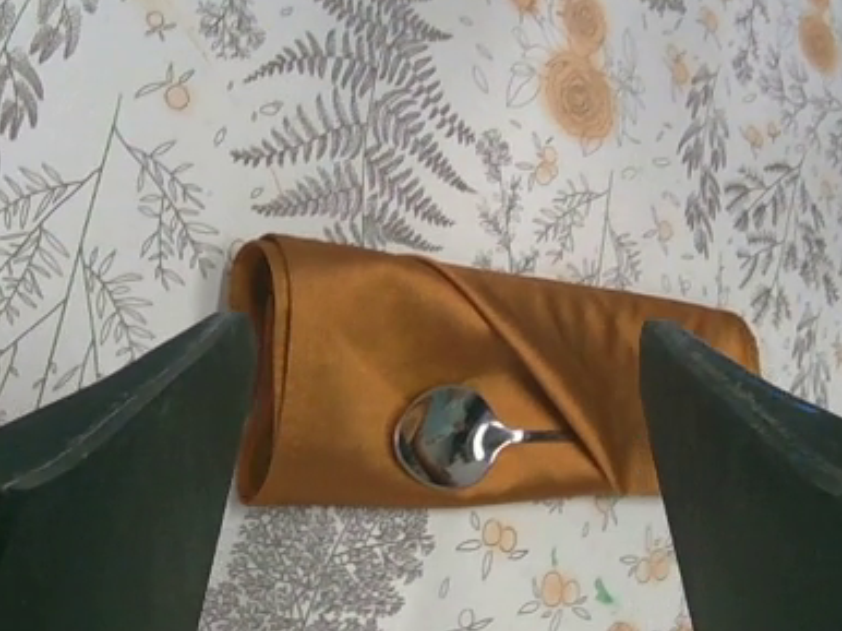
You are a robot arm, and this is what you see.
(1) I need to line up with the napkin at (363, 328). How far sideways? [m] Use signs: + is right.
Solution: -0.027
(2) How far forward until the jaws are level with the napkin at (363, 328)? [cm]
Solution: 7.3
